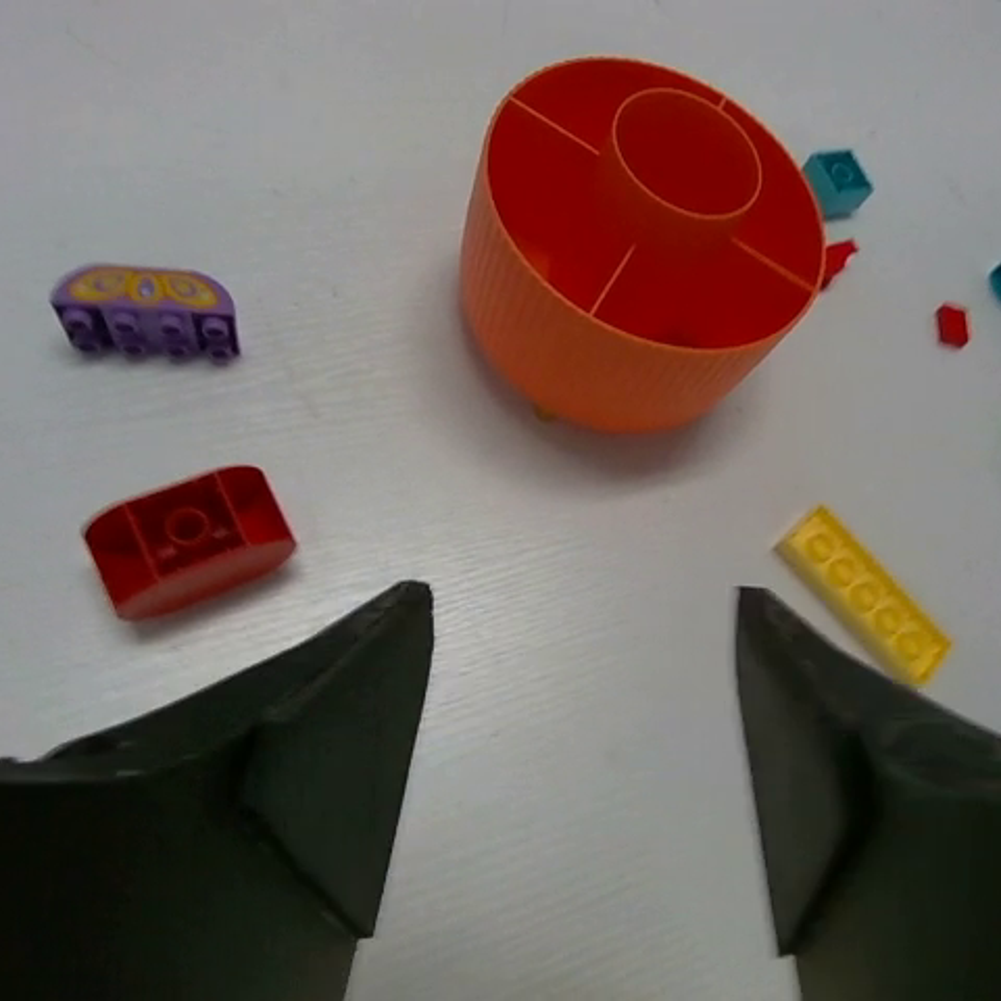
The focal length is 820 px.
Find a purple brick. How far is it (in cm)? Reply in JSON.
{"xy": [147, 313], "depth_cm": 31.3}
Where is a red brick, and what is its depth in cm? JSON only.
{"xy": [188, 539], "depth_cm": 28.1}
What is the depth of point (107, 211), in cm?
35.4
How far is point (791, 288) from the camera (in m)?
0.340
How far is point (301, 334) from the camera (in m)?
0.362
